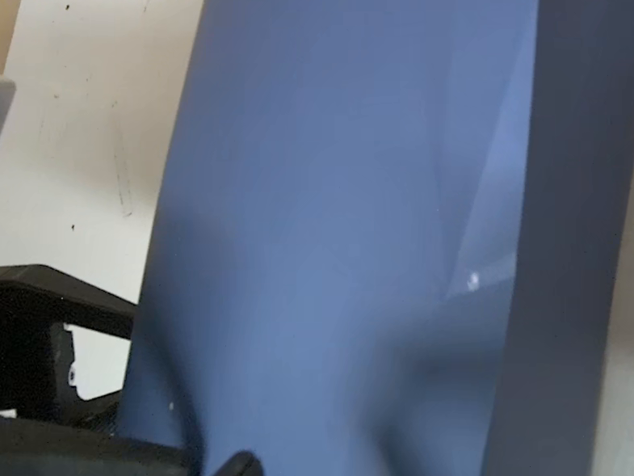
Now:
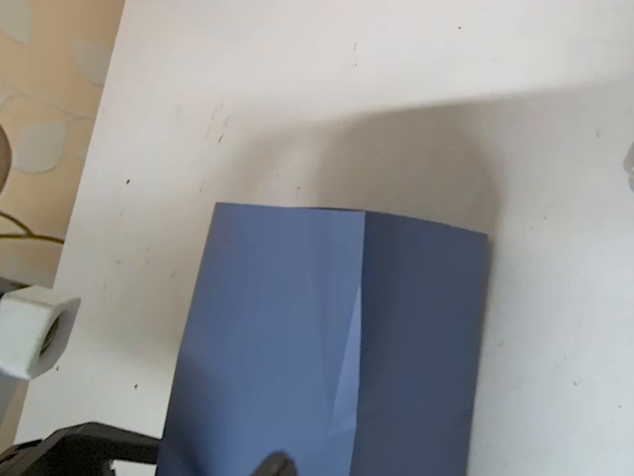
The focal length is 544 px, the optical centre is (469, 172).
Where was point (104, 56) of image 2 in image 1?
out of view
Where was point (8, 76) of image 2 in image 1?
out of view
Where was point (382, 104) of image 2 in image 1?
out of view
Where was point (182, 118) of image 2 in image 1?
out of view
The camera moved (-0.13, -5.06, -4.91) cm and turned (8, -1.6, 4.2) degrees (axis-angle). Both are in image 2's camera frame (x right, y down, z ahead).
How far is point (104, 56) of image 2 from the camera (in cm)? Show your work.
Same point in image 1: out of view, so can't triangulate
Estimated depth ~ 72.2 cm
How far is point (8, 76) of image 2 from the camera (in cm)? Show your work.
Same point in image 1: out of view, so can't triangulate
Estimated depth ~ 64.4 cm
